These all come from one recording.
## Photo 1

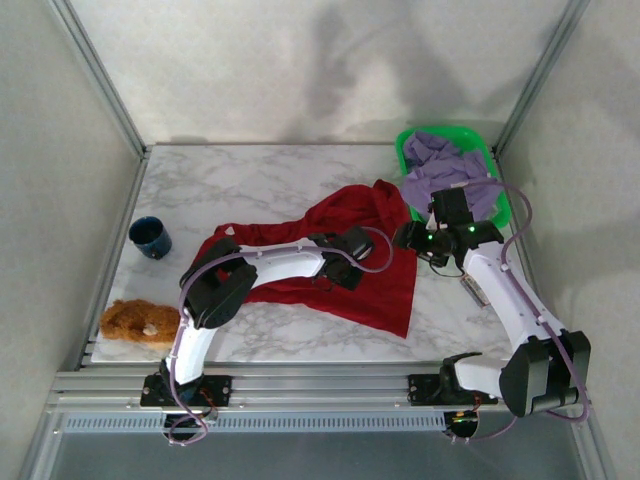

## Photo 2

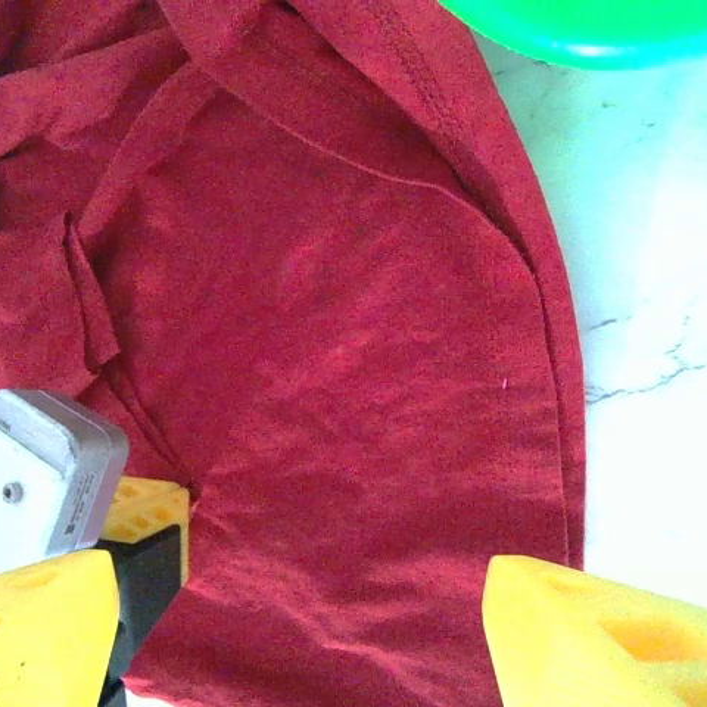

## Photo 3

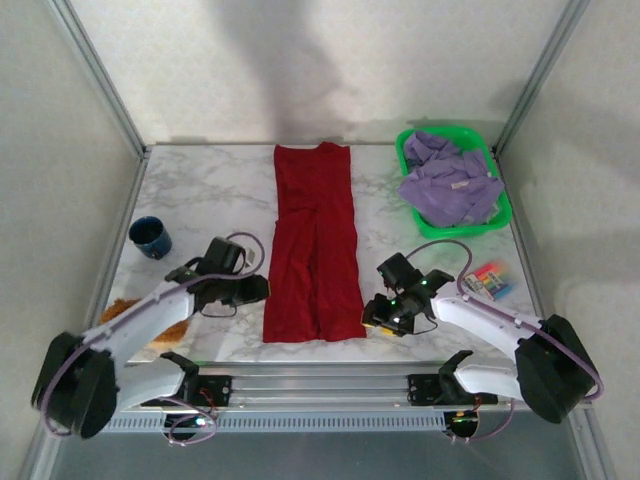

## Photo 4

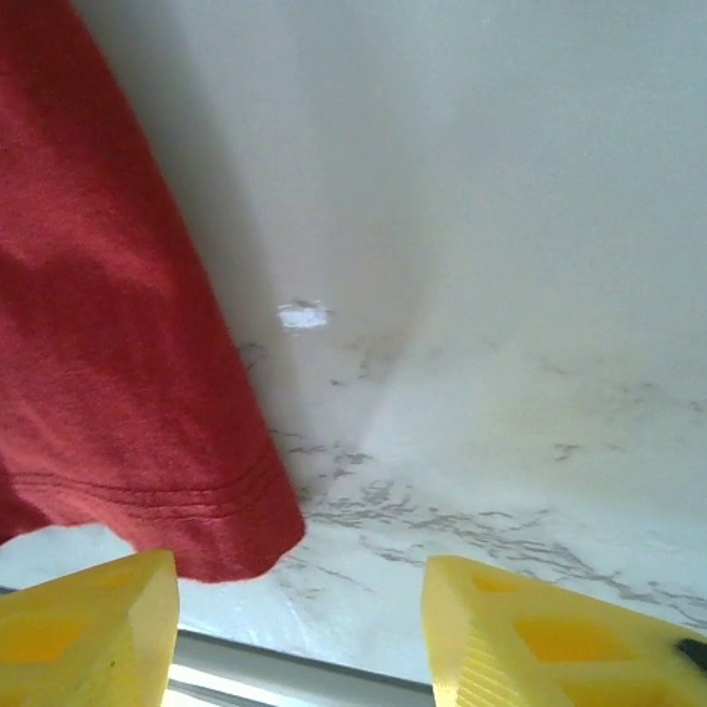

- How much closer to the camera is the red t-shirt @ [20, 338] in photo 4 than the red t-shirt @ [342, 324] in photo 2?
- 0.125m
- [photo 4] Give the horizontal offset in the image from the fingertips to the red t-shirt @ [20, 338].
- 0.057m to the left
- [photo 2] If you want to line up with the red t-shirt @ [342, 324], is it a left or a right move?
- right
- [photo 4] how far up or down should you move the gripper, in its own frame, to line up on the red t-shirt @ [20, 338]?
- 0.027m up
